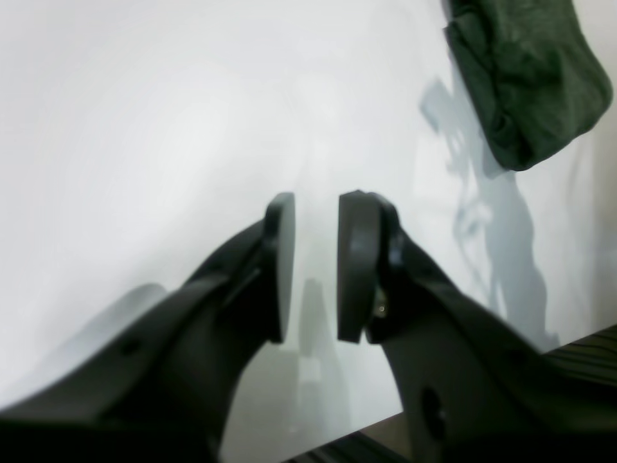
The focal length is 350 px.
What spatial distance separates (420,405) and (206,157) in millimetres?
169

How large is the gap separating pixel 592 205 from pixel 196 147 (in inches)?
19.83

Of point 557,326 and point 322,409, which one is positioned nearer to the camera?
point 322,409

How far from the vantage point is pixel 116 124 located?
0.180 m

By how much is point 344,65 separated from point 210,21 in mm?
95

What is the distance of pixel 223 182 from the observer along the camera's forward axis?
0.672ft

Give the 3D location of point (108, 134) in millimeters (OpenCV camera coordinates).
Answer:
(-98, -48, 178)

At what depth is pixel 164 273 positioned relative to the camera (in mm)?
185

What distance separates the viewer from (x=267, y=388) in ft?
0.679

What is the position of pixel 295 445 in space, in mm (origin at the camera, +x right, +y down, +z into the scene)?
(-7, 131, 212)

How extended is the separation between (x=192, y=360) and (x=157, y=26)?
193mm

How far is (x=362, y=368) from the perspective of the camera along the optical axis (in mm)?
241

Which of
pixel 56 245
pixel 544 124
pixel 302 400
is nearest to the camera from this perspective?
pixel 56 245

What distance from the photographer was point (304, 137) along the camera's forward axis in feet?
0.766

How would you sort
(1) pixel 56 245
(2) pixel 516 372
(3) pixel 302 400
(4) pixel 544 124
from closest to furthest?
(2) pixel 516 372 < (1) pixel 56 245 < (3) pixel 302 400 < (4) pixel 544 124

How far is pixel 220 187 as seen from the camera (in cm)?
20.3

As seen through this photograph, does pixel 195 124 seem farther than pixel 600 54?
No

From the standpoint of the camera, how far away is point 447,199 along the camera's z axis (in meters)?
0.298

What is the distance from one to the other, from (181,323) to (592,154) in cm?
57.7

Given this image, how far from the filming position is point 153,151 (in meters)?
0.187

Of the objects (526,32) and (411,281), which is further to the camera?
(526,32)

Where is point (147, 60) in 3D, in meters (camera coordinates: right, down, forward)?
(-0.084, -0.090, 0.189)

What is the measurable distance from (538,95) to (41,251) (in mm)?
384
